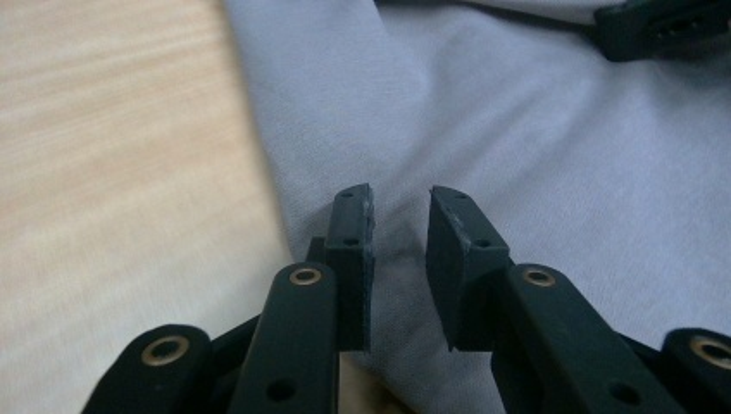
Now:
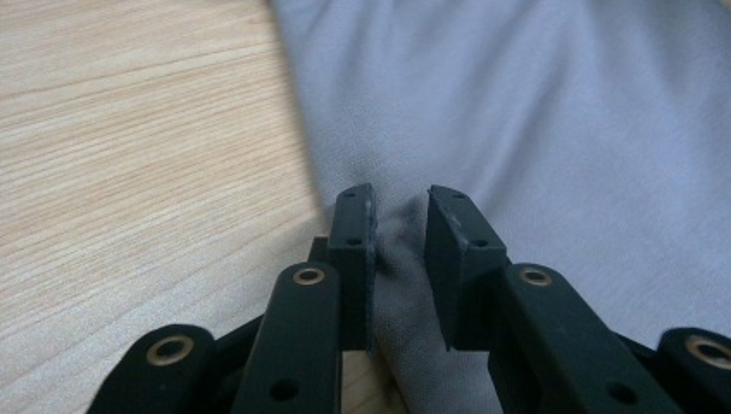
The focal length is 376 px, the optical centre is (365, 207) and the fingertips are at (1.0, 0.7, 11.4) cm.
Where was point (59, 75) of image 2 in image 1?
[20, 63]
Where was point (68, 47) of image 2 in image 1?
[29, 35]
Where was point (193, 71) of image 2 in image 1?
[155, 57]
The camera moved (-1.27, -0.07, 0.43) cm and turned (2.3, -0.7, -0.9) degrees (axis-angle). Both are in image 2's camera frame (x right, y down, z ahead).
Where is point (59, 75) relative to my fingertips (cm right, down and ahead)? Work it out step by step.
In image 1: (20, 63)
Lens distortion: small
Without the rotation = (20, 63) rotated by (-2.3, 0.7, 0.9) degrees = (35, 76)
Disparity in x = 35 - 59 = -24 px
Pixels from centre = 35 - 365 = -330 px
Depth = (focal length · move right - pixels from centre · move ahead) / disparity = (376 · (-1.27) - (-330) · 0.43) / (-24) = (-477.52 - (-141.9)) / (-24) = -335.62 / (-24) = 14.0 cm
Right of the camera ≈ -11.6 cm
Down from the camera ≈ -5.0 cm
From the fingertips = (right, down, depth) - fingertips = (-11.6, -5.0, 14.0) - (1.0, 0.7, 11.4) = (-12.6, -5.7, 2.6) cm
Between the fingers? no
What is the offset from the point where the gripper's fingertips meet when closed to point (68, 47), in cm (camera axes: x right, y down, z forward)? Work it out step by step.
In image 1: (29, 35)
Lens distortion: small
Without the rotation = (29, 35) rotated by (-2.3, 0.7, 0.9) degrees = (45, 50)
Disparity in x = 45 - 68 = -23 px
Pixels from centre = 45 - 365 = -320 px
Depth = (focal length · move right - pixels from centre · move ahead) / disparity = (376 · (-1.27) - (-320) · 0.43) / (-23) = (-477.52 - (-137.6)) / (-23) = -339.92 / (-23) = 14.8 cm
Right of the camera ≈ -11.9 cm
Down from the camera ≈ -6.4 cm
From the fingertips = (right, down, depth) - fingertips = (-11.9, -6.4, 14.8) - (1.0, 0.7, 11.4) = (-12.9, -7.1, 3.4) cm
Between the fingers? no
